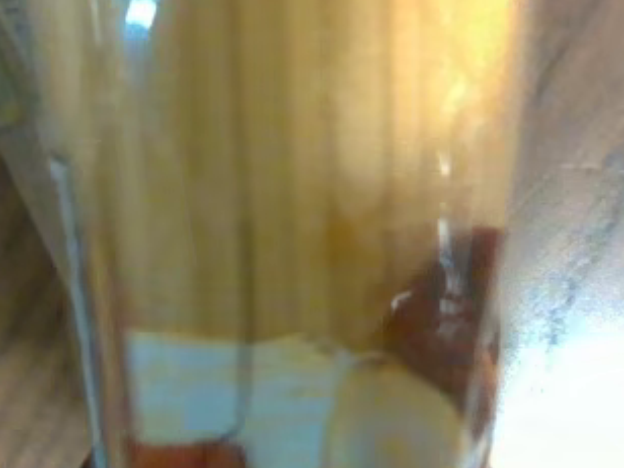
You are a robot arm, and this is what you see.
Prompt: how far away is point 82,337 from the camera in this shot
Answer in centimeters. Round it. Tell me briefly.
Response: Point 82,337 appears at a camera distance of 10 cm.

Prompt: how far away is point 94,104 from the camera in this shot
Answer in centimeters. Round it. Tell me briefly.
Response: Point 94,104 appears at a camera distance of 9 cm.

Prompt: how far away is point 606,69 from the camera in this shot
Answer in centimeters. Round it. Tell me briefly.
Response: Point 606,69 appears at a camera distance of 9 cm.

